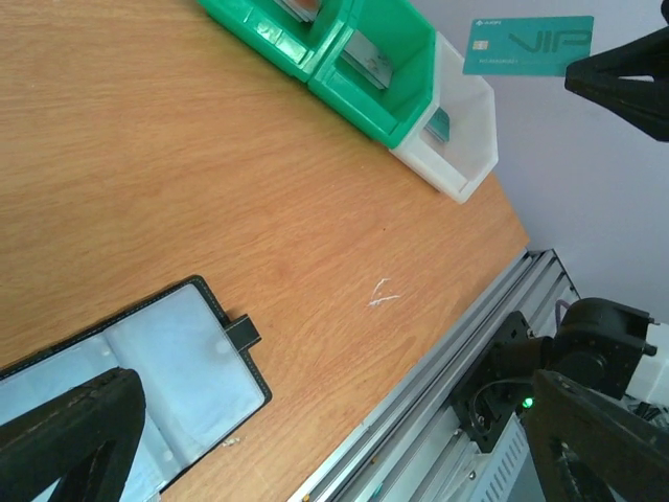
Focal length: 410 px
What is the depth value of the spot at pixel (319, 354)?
roughly 0.335 meters
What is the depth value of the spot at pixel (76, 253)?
roughly 0.251 meters
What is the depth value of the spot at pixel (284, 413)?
roughly 0.298 meters
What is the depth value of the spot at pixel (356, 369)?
roughly 0.353 meters
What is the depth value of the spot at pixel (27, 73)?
roughly 0.269 meters
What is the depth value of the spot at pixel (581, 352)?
roughly 0.359 meters
